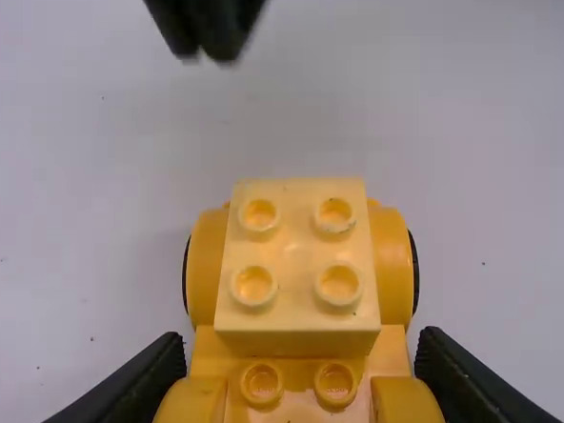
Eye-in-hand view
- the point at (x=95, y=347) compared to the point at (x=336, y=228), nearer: The point at (x=336, y=228).
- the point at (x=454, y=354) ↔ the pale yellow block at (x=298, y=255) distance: 3.7 cm.
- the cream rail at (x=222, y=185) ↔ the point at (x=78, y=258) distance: Cream rail not visible.
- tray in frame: 0.
